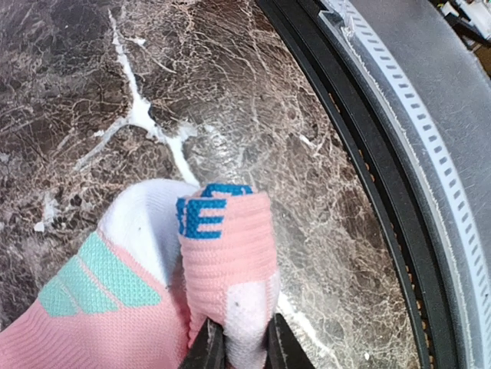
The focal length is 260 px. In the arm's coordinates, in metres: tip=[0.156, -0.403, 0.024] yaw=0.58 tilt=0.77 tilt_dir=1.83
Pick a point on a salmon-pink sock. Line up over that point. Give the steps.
Salmon-pink sock: at (225, 228)
Going straight down, the gripper lands at: (245, 325)
Error right in the picture ~ -0.012 m
Error up in the picture ~ 0.035 m
Picture right, in the arm's axes = (cos(yaw), sin(yaw)) = (cos(0.58), sin(0.58)) = (0.836, 0.548)
Picture up, in the arm's axes = (-sin(yaw), cos(yaw)) = (-0.548, 0.836)
Move = error right * picture right + error up * picture up = -0.012 * (0.836, 0.548) + 0.035 * (-0.548, 0.836) = (-0.029, 0.023) m
New position = tip + move = (0.156, -0.403) + (-0.029, 0.023) = (0.127, -0.380) m
Distance to move = sqrt((-0.029)**2 + 0.023**2) = 0.037 m
Lined up before the move (within 0.02 m)? 0.037 >= 0.02, so no
